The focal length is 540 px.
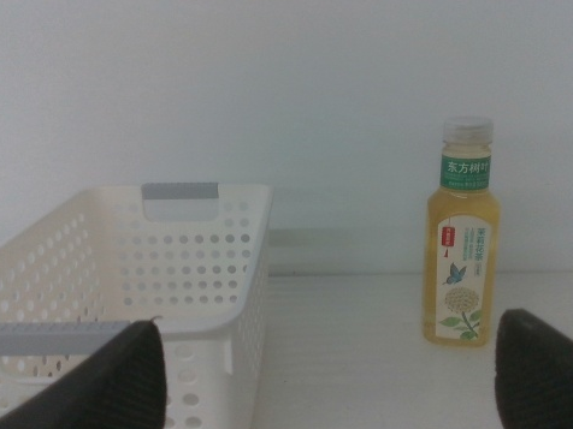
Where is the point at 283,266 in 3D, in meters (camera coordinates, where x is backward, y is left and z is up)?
(-0.662, 0.004, -0.063)

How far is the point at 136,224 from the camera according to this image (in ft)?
1.730

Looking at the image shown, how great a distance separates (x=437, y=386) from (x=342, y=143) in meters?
0.277

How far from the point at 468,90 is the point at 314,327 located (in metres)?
0.297

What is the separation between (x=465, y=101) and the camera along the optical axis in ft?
1.894

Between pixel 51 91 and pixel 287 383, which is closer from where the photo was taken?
pixel 287 383

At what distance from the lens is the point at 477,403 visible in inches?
16.73

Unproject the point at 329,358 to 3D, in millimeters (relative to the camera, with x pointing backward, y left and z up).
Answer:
(-492, -39, -131)

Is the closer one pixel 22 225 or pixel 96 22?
pixel 96 22

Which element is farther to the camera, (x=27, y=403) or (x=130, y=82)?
(x=130, y=82)

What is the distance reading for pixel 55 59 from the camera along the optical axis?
582 mm

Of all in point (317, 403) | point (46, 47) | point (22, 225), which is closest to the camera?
point (317, 403)

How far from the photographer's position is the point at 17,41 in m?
0.576

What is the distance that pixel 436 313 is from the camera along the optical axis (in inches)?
19.55

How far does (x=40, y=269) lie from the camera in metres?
0.429

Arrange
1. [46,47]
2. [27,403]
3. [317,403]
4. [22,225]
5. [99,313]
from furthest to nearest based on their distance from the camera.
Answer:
[22,225]
[46,47]
[99,313]
[317,403]
[27,403]

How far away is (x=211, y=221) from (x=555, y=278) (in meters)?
0.401

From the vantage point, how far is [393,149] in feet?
1.974

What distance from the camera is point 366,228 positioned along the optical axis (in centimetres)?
63.8

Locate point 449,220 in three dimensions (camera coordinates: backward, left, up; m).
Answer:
(-0.466, -0.141, -0.005)

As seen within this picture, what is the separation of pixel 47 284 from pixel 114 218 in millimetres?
103

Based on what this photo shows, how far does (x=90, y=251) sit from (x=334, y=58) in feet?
1.014

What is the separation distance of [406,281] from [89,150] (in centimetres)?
38.9
